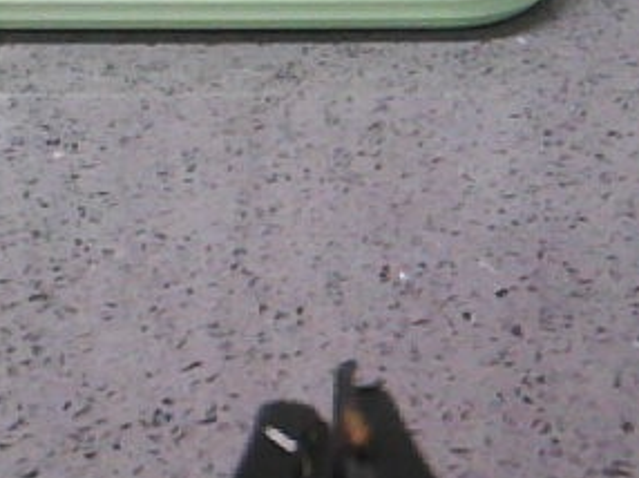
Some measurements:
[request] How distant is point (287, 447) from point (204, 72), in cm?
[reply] I get 20.7 centimetres.
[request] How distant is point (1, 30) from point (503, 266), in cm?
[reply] I get 17.5 centimetres.
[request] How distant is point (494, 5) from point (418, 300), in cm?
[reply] I get 11.3 centimetres.
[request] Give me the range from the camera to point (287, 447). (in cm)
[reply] Roughly 10.0 centimetres from the viewpoint.
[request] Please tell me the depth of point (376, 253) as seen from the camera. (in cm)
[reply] About 22.9 centimetres.
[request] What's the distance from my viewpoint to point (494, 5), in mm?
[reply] 297 millimetres, roughly.
